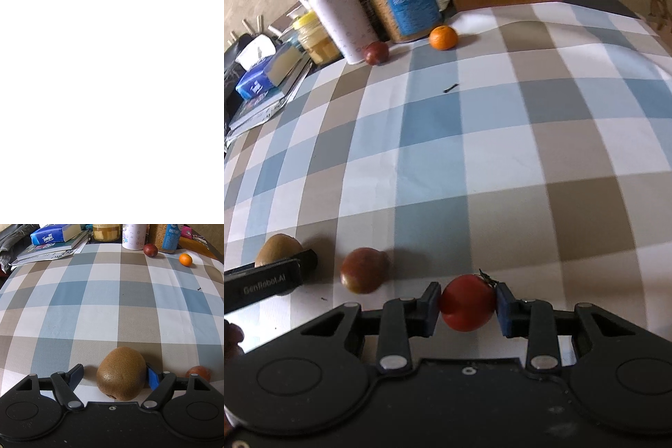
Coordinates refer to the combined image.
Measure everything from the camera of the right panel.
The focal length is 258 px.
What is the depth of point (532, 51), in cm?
26.2
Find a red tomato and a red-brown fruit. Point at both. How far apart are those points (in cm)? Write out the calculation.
Red tomato: pixel (467, 302), depth ≈ 12.5 cm
Red-brown fruit: pixel (363, 270), depth ≈ 17.4 cm
Gap across the image ≈ 7.7 cm
Depth gap = 17.4 - 12.5 = 4.9 cm
Distance = sqrt(gap across the image^2 + depth gap^2) = sqrt(7.7^2 + 4.9^2) = 9.1 cm
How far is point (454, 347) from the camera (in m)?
0.17
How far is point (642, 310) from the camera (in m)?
0.15
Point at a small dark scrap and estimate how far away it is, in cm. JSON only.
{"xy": [450, 88], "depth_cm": 26.0}
